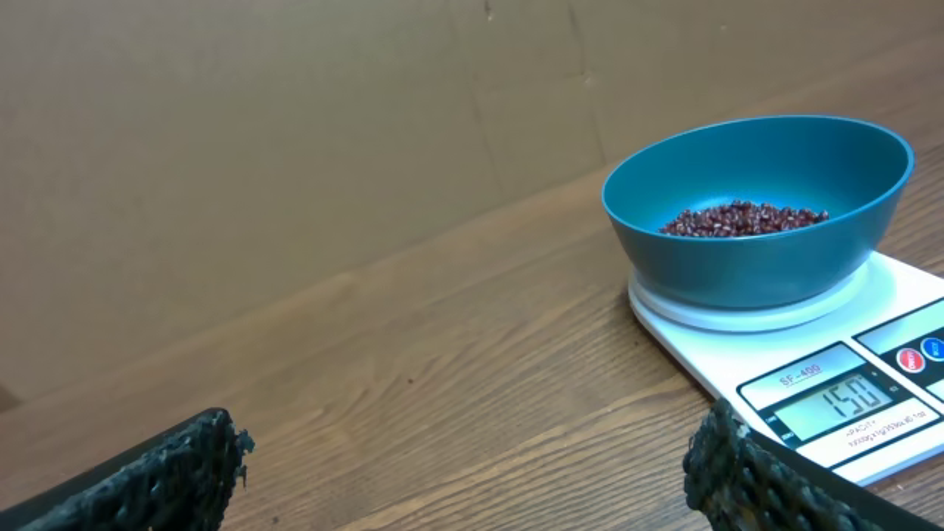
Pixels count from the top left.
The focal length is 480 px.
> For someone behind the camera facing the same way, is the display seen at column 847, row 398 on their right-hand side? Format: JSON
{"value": "yes"}
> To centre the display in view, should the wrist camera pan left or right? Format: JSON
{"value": "right"}
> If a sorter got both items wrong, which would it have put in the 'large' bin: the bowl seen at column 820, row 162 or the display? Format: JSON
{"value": "the display"}
